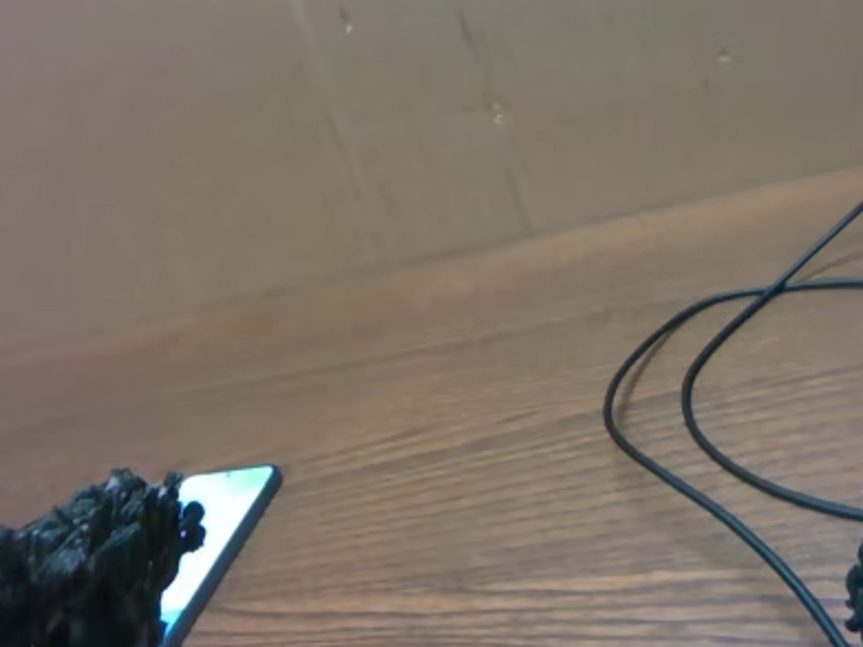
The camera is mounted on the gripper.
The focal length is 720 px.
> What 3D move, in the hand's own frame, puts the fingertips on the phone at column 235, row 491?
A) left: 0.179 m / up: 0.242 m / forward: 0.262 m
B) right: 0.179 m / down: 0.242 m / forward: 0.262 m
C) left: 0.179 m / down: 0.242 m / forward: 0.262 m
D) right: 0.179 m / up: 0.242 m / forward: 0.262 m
C
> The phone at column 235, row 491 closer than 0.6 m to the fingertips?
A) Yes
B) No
A
